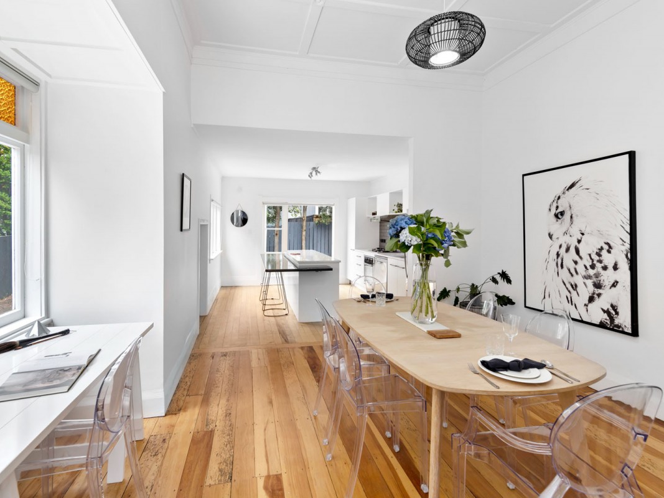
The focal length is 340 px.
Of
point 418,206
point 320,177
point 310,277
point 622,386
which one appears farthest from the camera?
point 320,177

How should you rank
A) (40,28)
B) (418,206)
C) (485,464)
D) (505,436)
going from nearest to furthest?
1. (505,436)
2. (40,28)
3. (485,464)
4. (418,206)

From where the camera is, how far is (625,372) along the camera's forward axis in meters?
2.57

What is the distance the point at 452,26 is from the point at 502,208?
6.84 feet

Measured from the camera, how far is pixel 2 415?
106 cm

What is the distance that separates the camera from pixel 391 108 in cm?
379

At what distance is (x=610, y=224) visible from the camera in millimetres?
2598

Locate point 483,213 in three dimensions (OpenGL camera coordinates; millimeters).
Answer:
(1778, 419, -4031)

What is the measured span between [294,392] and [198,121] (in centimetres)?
270

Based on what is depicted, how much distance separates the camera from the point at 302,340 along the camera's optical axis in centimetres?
404

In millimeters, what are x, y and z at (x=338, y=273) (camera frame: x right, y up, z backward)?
(88, -350, -4898)

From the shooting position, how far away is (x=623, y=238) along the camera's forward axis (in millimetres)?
2510

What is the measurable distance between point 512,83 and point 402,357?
11.0 feet

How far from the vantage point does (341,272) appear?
843 centimetres

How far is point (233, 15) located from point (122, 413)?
2.96 m

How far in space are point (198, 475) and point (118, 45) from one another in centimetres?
225

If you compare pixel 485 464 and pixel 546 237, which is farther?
pixel 546 237

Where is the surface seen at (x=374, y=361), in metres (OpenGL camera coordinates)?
(0.30, -0.79, -2.42)

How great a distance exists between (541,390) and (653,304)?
72.0 inches

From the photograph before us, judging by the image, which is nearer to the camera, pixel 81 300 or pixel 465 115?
pixel 81 300

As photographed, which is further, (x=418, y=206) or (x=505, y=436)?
(x=418, y=206)

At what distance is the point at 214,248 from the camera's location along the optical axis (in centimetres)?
667

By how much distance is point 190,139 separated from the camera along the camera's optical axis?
3424 millimetres
